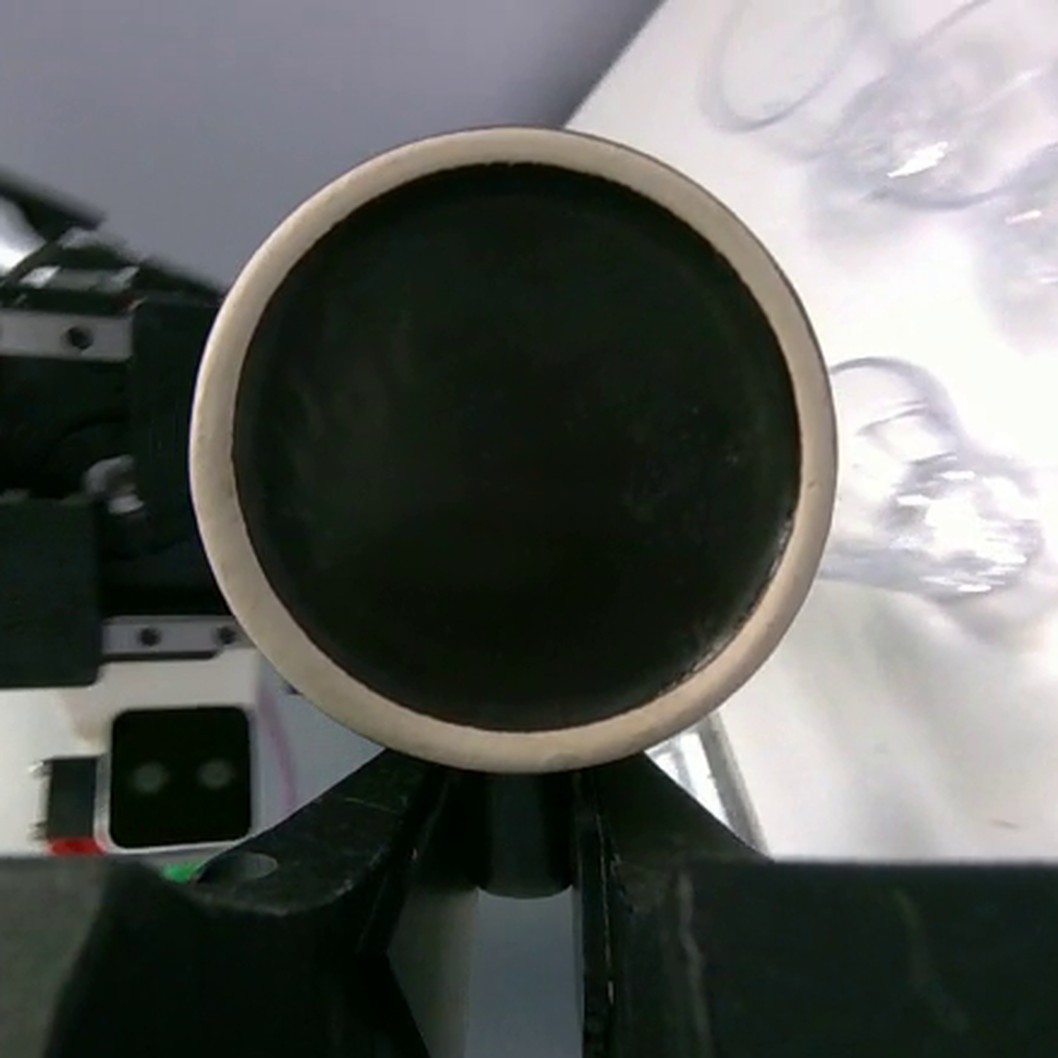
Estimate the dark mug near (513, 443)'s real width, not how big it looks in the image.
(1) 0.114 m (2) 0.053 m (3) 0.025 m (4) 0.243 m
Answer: (2) 0.053 m
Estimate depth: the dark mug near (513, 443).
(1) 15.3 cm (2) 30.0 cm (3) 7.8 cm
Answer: (3) 7.8 cm
